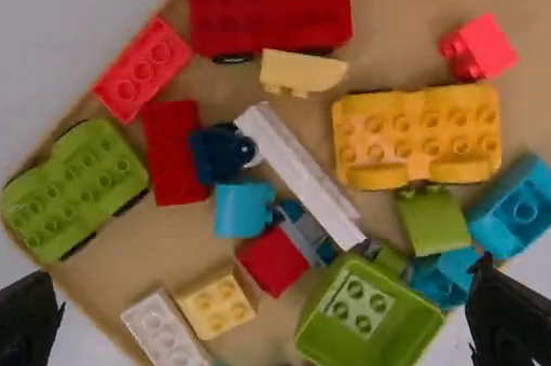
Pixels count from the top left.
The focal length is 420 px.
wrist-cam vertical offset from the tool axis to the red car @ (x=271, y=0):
3.8 centimetres up
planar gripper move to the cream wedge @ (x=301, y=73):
2.3 centimetres right / 0.1 centimetres up
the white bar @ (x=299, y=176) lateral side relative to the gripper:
right
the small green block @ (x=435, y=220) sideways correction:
10.3 centimetres right
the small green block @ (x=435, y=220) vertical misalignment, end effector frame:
7.9 centimetres down
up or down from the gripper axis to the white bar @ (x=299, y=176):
down
